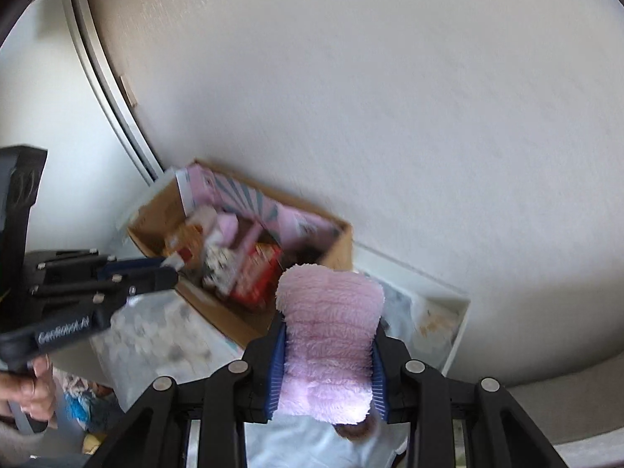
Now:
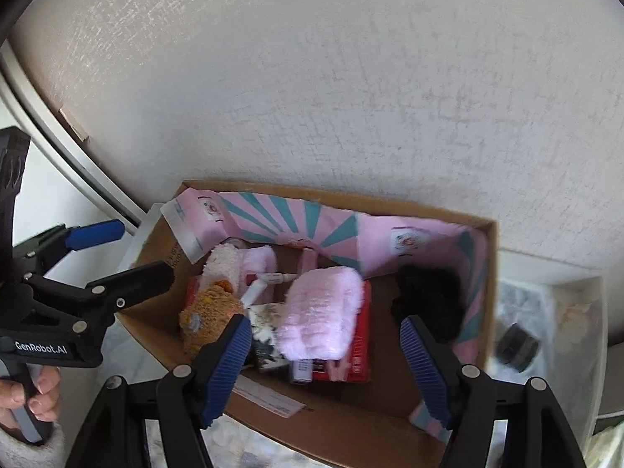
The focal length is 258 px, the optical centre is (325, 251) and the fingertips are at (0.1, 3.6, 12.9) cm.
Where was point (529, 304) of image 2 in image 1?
[399, 304]
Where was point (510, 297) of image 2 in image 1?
[385, 293]
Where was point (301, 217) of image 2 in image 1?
[255, 200]
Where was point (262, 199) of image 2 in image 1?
[236, 183]
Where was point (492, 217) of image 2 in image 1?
[351, 222]
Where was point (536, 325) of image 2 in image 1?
[400, 322]
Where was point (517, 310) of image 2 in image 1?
[388, 305]
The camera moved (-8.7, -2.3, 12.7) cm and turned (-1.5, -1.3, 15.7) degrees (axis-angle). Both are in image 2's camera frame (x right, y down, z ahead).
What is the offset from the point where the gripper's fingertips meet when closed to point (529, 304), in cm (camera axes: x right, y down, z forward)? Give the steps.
Match in image 1: (399, 304)
Lens distortion: too large to triangulate
Depth ≈ 19.2 cm
Right of the camera ≈ 20.3 cm
Down from the camera ≈ 5.3 cm
Offset = (right, down, depth) − fingertips = (20.3, 5.3, 19.2) − (0.1, 3.6, 12.9) = (20.2, 1.7, 6.3) cm
Between the fingers? no
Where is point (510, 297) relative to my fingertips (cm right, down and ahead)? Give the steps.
Match in image 1: (385, 293)
Lens distortion: too large to triangulate
Depth ≈ 20.2 cm
Right of the camera ≈ 18.3 cm
Down from the camera ≈ 4.5 cm
Offset = (right, down, depth) − fingertips = (18.3, 4.5, 20.2) − (0.1, 3.6, 12.9) = (18.2, 0.9, 7.3) cm
Between the fingers? no
